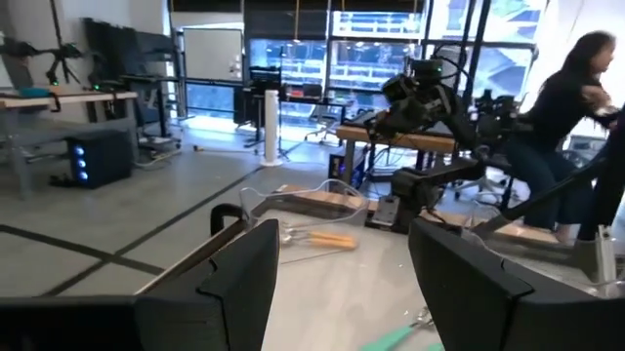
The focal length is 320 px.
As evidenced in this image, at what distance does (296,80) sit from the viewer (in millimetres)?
4678

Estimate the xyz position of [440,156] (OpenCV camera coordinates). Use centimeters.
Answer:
(77.8, -13.7, 196.3)

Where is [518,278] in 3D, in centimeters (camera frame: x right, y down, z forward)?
(4.2, 2.1, 6.4)

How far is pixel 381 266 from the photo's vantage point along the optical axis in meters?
0.622

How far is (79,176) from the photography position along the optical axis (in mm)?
2867

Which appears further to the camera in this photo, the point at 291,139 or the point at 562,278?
the point at 291,139

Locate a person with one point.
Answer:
[576, 108]

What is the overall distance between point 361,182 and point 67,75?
322.5 cm

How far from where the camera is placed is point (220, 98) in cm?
510.8

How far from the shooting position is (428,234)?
0.091 meters

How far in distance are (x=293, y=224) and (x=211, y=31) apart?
498.5 cm

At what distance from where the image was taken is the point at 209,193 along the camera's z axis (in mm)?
2964

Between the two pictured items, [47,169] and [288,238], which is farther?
[47,169]

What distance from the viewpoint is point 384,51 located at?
4.328 meters

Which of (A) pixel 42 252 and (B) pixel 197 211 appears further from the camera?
(B) pixel 197 211

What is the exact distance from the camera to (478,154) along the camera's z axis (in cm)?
86.3

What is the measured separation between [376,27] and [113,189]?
3732mm

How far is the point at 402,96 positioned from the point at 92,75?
386.7cm
